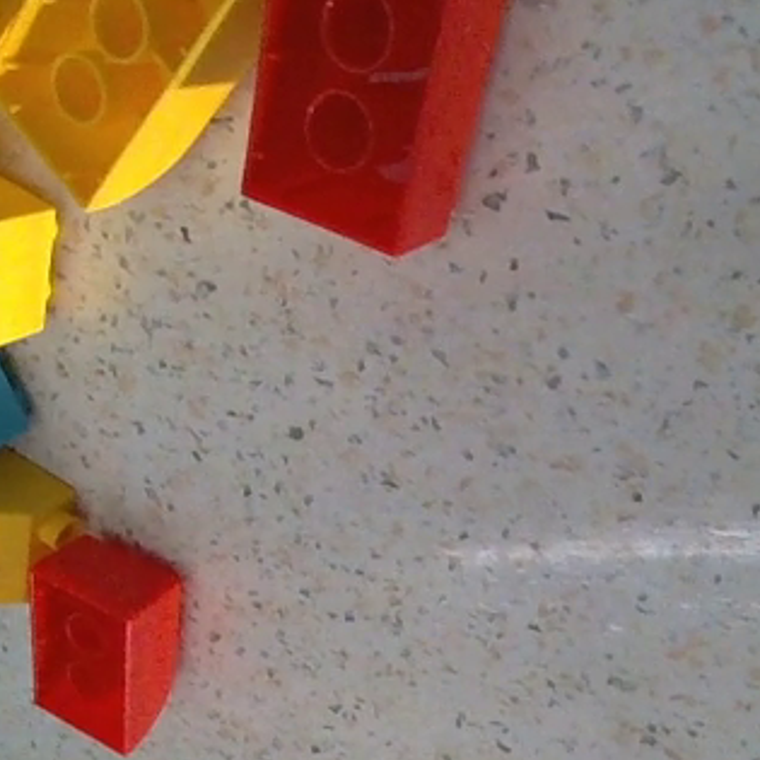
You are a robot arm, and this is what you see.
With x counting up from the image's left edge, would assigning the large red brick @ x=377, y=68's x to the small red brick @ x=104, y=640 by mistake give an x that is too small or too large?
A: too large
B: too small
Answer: A
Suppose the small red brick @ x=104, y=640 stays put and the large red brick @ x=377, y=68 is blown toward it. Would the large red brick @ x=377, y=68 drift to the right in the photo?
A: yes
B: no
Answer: B
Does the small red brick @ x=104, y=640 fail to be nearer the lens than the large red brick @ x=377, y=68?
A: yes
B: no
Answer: A
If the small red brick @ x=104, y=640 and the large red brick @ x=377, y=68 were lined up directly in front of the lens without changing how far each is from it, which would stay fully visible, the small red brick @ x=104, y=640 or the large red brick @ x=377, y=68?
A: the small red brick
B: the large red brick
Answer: B
